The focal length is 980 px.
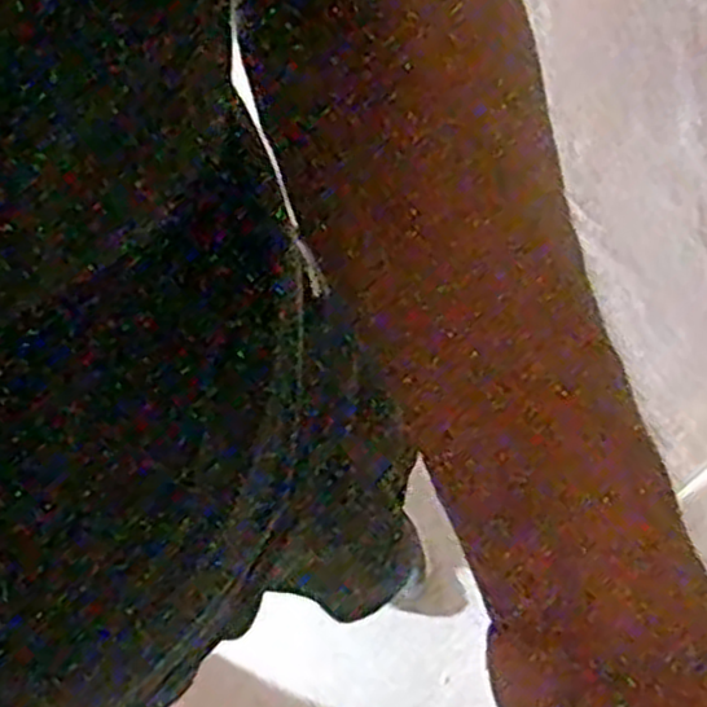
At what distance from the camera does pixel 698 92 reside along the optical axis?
1.926ft

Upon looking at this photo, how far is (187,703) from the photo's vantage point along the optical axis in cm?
128.0

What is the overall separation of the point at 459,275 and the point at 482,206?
24 millimetres

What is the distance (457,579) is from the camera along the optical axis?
4.208 ft

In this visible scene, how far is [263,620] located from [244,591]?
29.19 inches

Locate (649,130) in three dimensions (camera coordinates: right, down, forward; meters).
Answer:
(0.196, -0.148, 0.633)

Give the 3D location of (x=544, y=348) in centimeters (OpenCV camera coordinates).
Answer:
(6.2, -0.2, 31.4)

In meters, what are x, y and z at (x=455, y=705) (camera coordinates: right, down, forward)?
(0.133, 0.450, 1.262)

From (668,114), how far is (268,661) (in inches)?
37.05

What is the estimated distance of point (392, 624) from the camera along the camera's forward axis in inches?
51.86

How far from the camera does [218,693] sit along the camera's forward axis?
1287mm

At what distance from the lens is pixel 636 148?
650 mm

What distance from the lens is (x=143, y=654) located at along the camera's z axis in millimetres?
554

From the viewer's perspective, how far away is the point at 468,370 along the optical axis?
1.077ft

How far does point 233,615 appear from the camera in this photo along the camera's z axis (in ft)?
2.09
